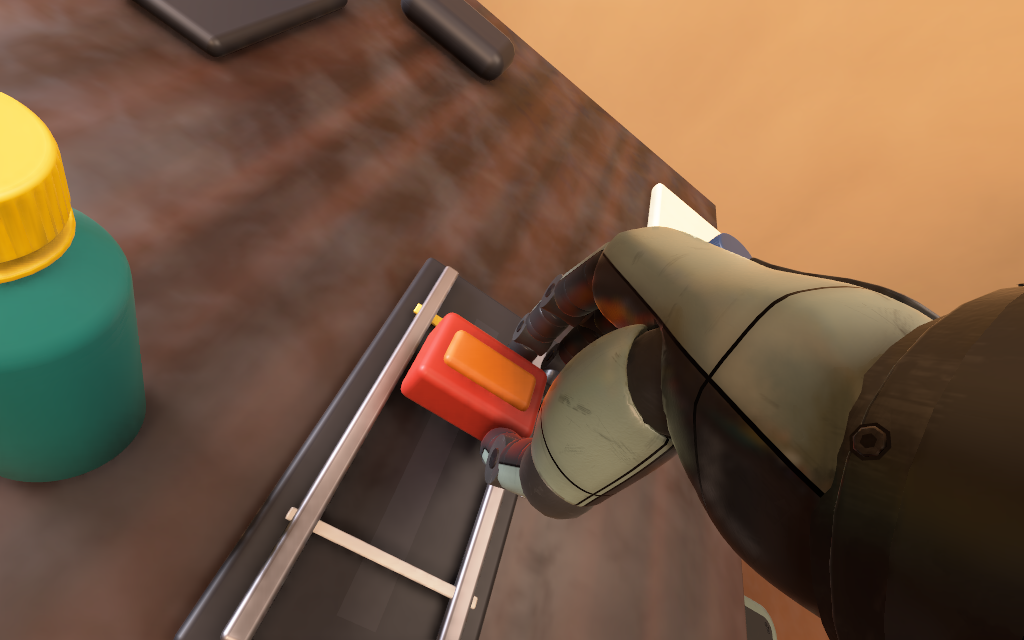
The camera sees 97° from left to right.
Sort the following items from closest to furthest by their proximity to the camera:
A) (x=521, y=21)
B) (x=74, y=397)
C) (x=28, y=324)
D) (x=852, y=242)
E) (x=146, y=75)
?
(x=28, y=324)
(x=74, y=397)
(x=146, y=75)
(x=521, y=21)
(x=852, y=242)

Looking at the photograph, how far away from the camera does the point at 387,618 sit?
0.150 m

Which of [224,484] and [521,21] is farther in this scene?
[521,21]

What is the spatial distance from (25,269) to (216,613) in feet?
0.351

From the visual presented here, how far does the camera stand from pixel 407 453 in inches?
7.12

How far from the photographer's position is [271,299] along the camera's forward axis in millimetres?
197

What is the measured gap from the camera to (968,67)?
695mm

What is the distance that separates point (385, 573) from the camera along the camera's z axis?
15.6 cm

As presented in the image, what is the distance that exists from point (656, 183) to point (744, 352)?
471 mm

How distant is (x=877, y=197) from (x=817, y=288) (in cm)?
104.5

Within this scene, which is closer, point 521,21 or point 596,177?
point 596,177

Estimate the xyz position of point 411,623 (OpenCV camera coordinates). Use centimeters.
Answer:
(-3.4, 10.3, 15.3)

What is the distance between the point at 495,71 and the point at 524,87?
2.32 inches

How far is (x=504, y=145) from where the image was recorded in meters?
0.363

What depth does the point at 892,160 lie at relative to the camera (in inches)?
31.80

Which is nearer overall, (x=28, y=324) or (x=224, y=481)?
(x=28, y=324)

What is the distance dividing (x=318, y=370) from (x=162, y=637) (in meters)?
0.096

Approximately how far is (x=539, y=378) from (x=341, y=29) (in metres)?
0.298

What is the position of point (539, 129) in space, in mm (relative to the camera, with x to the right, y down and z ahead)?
(25, -173, 409)

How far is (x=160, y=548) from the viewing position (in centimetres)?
13.9

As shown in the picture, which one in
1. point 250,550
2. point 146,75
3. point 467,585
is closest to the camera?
point 250,550

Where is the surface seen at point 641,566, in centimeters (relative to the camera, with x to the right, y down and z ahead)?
(6.7, 12.7, 23.2)

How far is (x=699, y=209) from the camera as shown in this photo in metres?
0.524
